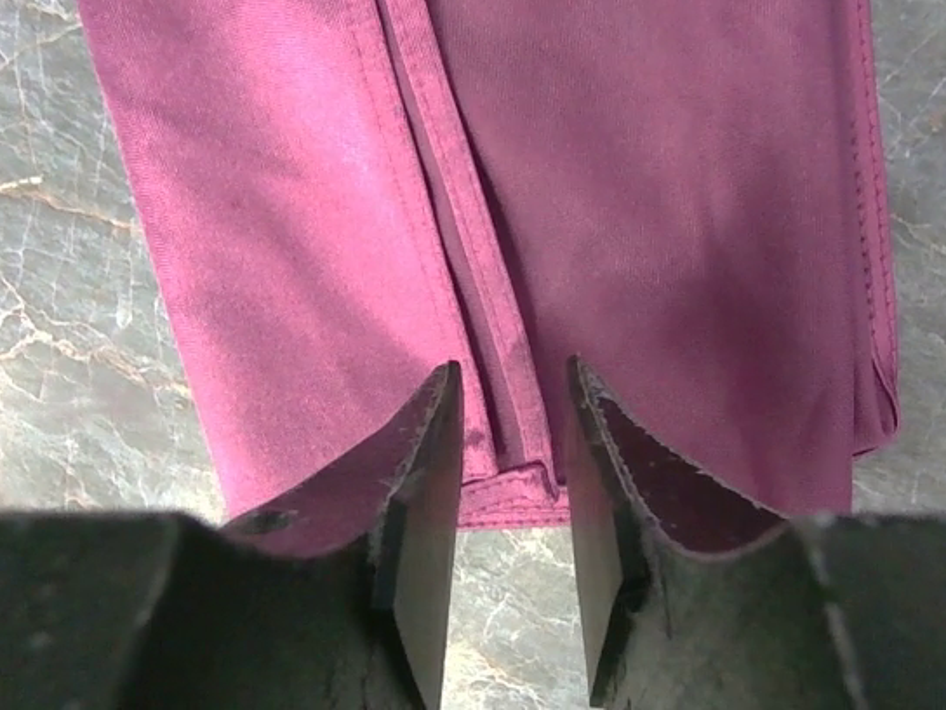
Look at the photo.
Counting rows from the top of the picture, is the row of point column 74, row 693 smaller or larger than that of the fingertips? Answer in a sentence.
The row number is larger for point column 74, row 693.
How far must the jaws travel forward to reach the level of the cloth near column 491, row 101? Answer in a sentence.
The cloth near column 491, row 101 lies ahead of the gripper tips, along the gripper axis, by 0.054 metres.
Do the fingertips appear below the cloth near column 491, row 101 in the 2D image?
Yes.
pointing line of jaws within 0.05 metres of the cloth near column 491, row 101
yes
